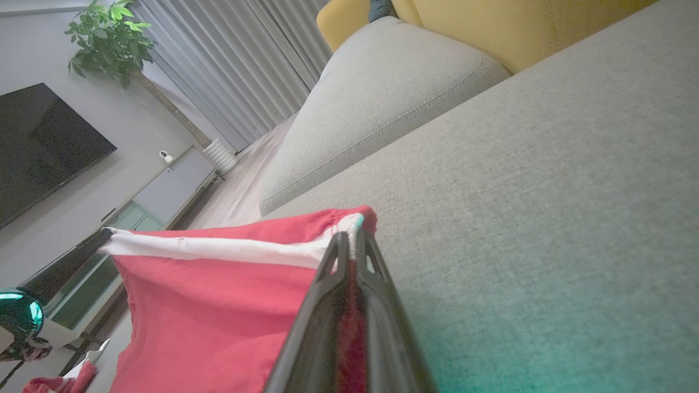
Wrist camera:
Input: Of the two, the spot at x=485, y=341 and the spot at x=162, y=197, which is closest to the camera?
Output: the spot at x=485, y=341
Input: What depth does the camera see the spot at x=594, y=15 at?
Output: 0.30 metres
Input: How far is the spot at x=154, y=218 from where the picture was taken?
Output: 2.19 metres
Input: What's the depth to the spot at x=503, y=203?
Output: 0.14 metres
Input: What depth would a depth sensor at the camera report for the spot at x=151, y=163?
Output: 2.74 metres
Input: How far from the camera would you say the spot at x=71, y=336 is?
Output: 1.50 metres
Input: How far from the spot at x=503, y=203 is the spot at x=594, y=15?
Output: 0.35 metres
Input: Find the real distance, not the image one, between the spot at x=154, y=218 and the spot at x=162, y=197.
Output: 0.22 metres
